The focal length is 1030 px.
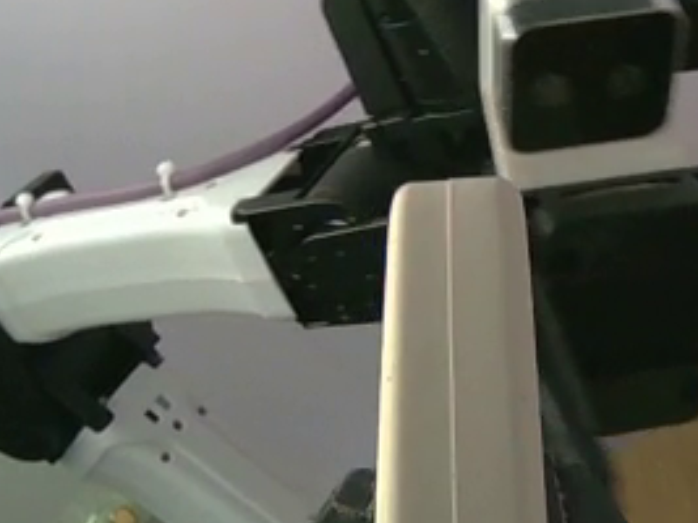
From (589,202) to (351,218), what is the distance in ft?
0.401

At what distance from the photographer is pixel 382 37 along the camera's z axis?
33.6 centimetres

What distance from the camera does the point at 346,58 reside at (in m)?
0.351

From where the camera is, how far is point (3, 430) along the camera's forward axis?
1.790ft

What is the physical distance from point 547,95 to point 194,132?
0.599 meters

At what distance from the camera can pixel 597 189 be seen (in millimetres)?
270

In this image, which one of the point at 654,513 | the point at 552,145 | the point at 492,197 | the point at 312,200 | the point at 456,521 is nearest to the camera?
the point at 456,521

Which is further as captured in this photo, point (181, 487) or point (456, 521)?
point (181, 487)

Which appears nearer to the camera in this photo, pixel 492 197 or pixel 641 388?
pixel 492 197

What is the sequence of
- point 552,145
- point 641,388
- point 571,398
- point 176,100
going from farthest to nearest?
1. point 176,100
2. point 641,388
3. point 552,145
4. point 571,398

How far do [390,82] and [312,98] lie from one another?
0.445 metres

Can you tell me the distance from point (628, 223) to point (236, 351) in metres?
0.680

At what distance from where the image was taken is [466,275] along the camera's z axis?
0.299 feet

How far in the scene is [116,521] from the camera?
2.946 ft

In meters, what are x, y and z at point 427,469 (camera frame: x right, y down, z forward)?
(0.006, 0.016, 0.079)

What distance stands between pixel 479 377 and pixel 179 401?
50.8cm

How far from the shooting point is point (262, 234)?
396 mm

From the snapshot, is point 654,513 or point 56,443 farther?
point 654,513

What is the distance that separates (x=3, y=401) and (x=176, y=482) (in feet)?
0.314

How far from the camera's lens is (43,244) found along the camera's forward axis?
48.5 cm

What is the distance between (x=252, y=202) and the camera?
40.2 cm

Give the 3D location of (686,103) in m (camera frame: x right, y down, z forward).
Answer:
(0.253, -0.118, 0.740)

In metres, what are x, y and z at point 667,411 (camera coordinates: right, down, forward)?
(0.090, 0.042, 0.283)
